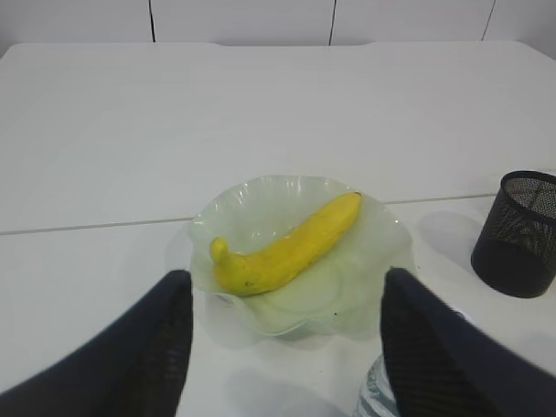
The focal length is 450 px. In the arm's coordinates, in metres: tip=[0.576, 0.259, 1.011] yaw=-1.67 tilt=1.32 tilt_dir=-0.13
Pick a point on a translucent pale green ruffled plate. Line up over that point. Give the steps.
Translucent pale green ruffled plate: pixel (388, 253)
Spot straight below the gripper: below the image
Gap right in the image ≈ 0.128 m
Gap up in the image ≈ 0.250 m
Image right, in the arm's axes = (cos(yaw), sin(yaw)) = (cos(-1.67), sin(-1.67)) = (-0.099, -0.995)
Image up, in the arm's axes = (-sin(yaw), cos(yaw)) = (0.995, -0.099)
Move = gap right · image right + gap up · image up = 0.128 · (-0.099, -0.995) + 0.250 · (0.995, -0.099) = (0.236, -0.152) m
Target = tip + move = (0.576, 0.259) + (0.236, -0.152) = (0.812, 0.107) m
Length of the move = √(0.236² + (-0.152)²) = 0.281 m
Lined up already (within 0.02 m)? 0.281 ≥ 0.02, so no
